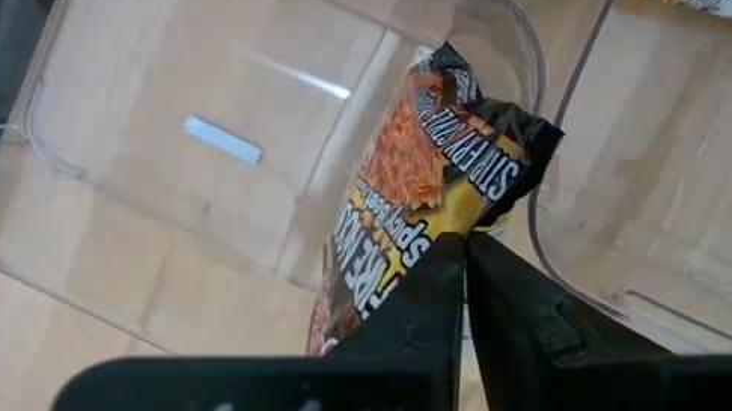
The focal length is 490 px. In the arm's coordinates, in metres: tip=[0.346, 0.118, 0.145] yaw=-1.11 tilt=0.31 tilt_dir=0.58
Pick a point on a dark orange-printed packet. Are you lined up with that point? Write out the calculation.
Dark orange-printed packet: pixel (416, 202)
Where the gripper would land: (454, 196)
Offset right in the picture ≈ -0.012 m
Offset up in the picture ≈ 0.009 m
Picture right, in the arm's axes = (cos(yaw), sin(yaw)) = (cos(-1.11), sin(-1.11)) = (0.445, -0.896)
Picture up, in the arm's axes = (-sin(yaw), cos(yaw)) = (0.896, 0.445)
Move = offset right × picture right + offset up × picture up = -0.012 × (0.445, -0.896) + 0.009 × (0.896, 0.445) = (0.003, 0.015) m
New position = tip + move = (0.346, 0.118) + (0.003, 0.015) = (0.349, 0.133) m
Distance to move = √(0.003² + 0.015²) = 0.015 m
Lined up (within 0.02 m)? 0.015 < 0.02, so yes
